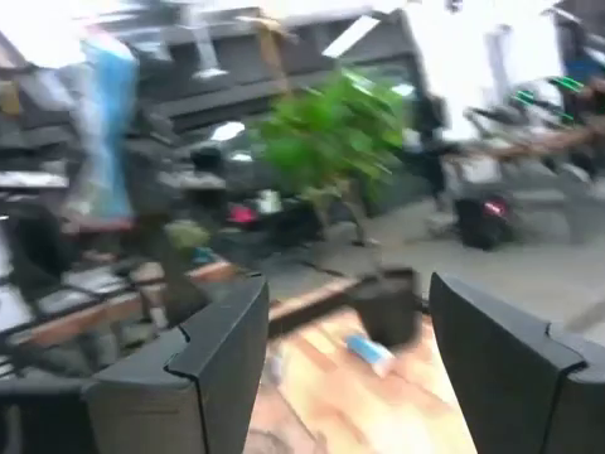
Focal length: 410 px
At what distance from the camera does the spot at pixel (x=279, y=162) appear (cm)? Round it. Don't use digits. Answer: Fifty-five centimetres.
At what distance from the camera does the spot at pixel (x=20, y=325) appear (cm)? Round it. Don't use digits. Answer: One hundred seventy-one centimetres.
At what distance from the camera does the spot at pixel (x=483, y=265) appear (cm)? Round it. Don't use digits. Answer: Three hundred nineteen centimetres.
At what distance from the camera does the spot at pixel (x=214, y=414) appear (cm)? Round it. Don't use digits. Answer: Seven centimetres.
